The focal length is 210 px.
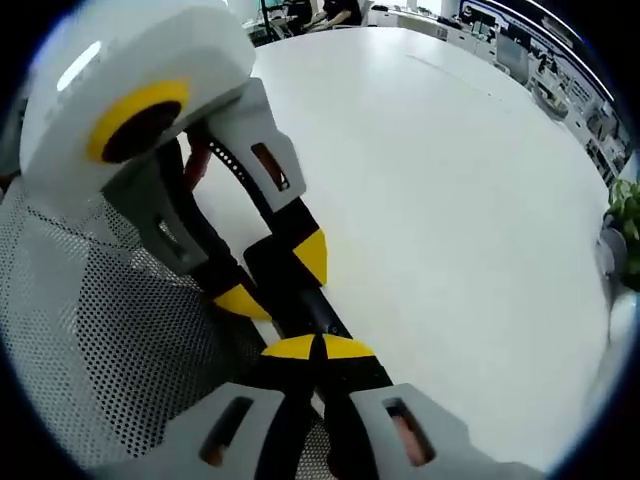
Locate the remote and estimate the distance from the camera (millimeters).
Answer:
[299,297], 142 millimeters

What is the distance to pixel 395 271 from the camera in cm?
15.6

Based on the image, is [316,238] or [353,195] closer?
[316,238]

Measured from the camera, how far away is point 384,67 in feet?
1.034

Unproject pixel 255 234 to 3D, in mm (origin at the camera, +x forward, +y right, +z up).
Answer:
(181, -55, 6)

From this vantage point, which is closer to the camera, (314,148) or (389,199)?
(389,199)

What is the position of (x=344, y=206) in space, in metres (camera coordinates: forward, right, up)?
(0.184, 0.023, 0.030)

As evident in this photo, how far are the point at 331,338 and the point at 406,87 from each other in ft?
1.274

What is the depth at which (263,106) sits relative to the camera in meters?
0.078

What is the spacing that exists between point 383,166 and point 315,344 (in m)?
0.177

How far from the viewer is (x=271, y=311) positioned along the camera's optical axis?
143 millimetres

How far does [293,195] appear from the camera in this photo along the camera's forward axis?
4.26 inches

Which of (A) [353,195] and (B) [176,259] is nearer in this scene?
(B) [176,259]

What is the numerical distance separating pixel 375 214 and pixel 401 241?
3.3 cm

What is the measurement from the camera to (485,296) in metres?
0.136

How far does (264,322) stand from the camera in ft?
0.481

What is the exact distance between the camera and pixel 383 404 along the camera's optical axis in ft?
0.167

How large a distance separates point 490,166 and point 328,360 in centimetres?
28.3
